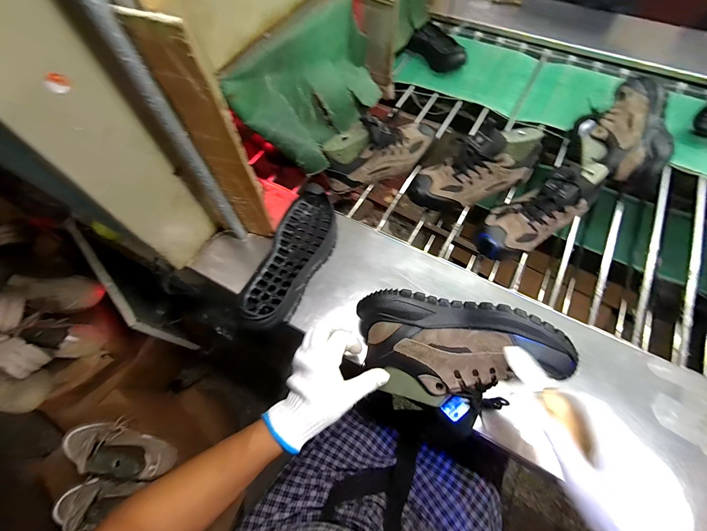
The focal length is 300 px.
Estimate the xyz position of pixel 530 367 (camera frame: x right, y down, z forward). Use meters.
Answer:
(0.210, 0.121, 0.360)

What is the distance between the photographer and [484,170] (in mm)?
597

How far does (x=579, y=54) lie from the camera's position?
874 mm

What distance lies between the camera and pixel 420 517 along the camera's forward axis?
1.602ft

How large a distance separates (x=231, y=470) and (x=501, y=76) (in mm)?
1065

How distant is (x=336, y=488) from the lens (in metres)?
0.49

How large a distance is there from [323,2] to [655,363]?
0.85 meters

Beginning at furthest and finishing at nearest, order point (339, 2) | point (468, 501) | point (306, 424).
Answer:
1. point (339, 2)
2. point (468, 501)
3. point (306, 424)

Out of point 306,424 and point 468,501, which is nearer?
point 306,424

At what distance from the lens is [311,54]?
593 millimetres

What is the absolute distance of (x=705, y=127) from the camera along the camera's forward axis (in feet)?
2.26

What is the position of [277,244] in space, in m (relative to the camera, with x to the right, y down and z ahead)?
(-0.138, -0.039, 0.555)

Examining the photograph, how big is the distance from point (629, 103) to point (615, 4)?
81.5 centimetres

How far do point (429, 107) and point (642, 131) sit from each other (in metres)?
0.46

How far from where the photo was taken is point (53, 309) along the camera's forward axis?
767 millimetres

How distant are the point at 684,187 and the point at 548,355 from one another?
0.65m

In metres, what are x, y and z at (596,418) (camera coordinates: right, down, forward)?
(0.367, 0.231, 0.459)

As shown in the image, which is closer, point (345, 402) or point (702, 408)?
point (345, 402)

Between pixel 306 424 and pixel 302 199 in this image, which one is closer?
pixel 306 424

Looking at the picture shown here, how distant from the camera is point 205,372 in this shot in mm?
1106

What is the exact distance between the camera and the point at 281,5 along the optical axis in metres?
0.51

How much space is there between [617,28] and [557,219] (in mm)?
1033

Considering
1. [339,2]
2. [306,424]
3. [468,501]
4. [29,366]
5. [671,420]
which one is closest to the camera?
[306,424]
